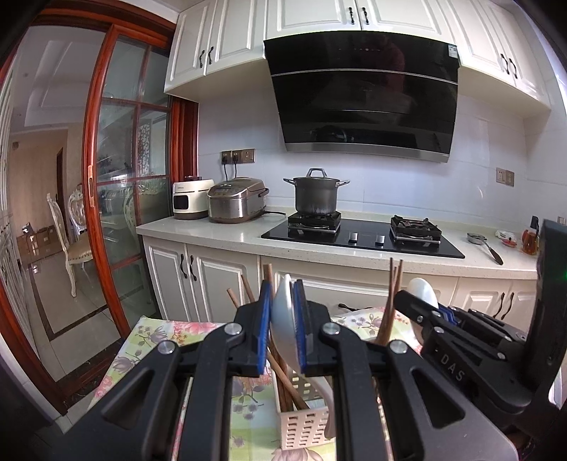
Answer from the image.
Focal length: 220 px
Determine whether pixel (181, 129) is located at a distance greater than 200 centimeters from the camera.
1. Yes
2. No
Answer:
2. No
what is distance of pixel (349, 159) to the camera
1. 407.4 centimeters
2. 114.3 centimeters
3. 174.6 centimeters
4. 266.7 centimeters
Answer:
2. 114.3 centimeters
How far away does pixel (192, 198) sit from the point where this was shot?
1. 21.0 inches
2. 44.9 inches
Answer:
2. 44.9 inches
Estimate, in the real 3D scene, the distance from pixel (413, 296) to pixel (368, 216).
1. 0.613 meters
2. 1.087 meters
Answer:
2. 1.087 meters
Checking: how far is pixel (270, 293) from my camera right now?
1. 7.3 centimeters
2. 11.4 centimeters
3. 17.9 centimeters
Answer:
2. 11.4 centimeters
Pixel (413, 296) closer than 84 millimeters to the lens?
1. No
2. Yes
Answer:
1. No
